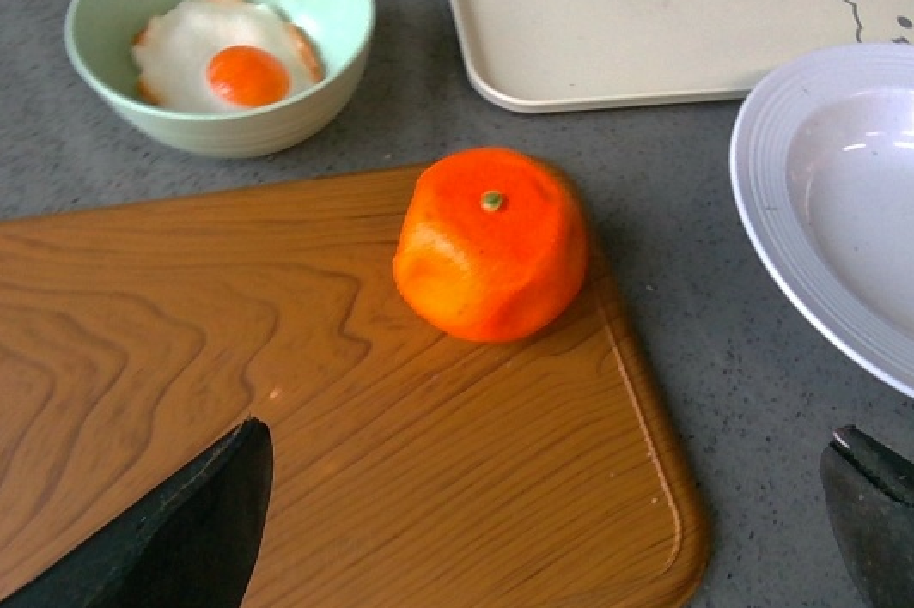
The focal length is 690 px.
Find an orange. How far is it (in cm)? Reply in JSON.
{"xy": [493, 246], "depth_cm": 23.2}
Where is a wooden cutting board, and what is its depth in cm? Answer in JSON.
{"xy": [191, 428], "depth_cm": 24.7}
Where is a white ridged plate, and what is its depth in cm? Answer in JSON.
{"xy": [911, 222], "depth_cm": 32.9}
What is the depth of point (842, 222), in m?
0.327
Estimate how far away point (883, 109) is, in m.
0.348
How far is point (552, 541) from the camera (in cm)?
23.8
